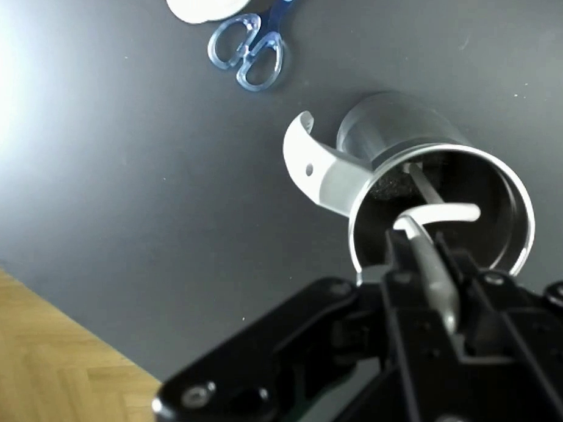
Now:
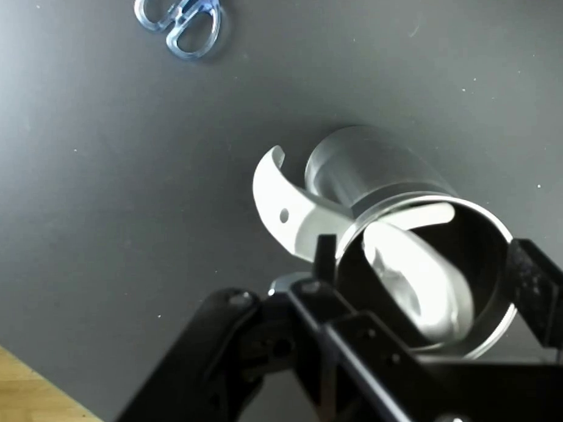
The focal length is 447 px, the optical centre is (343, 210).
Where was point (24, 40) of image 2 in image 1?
[117, 87]
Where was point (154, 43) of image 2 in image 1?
[226, 80]
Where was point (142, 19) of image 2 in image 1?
[214, 60]
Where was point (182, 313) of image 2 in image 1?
[263, 315]
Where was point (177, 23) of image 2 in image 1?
[245, 60]
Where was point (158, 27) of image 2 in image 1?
[229, 66]
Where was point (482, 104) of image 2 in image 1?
[535, 107]
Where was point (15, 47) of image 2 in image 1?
[110, 94]
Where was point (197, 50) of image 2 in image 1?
[264, 82]
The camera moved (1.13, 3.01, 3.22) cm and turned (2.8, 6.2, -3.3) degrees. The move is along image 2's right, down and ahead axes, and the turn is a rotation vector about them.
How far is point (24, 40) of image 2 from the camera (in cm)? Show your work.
Match in image 1: (117, 87)
Lens distortion: small
With the camera's turn undone = (117, 87) rotated by (-2.8, -6.2, 3.3) degrees = (64, 89)
Parallax in y = 89 − 40 = 49 px
Pixels from centre = 89 − 210 = -121 px
Depth = (focal length × move down − pixels from centre × move ahead) ÷ parallax = (447 × 3.01 − (-121) × 3.22) ÷ 49 = (1345.47 − (-389.62)) ÷ 49 = 1735.09 ÷ 49 = 35.4 cm
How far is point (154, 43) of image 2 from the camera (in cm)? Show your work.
Match in image 1: (226, 80)
Lens distortion: small
With the camera's turn undone = (226, 80) rotated by (-2.8, -6.2, 3.3) degrees = (182, 91)
Parallax in y = 91 − 43 = 48 px
Pixels from centre = 91 − 210 = -119 px
Depth = (focal length × move down − pixels from centre × move ahead) ÷ parallax = (447 × 3.01 − (-119) × 3.22) ÷ 48 = (1345.47 − (-383.18)) ÷ 48 = 1728.65 ÷ 48 = 36.0 cm
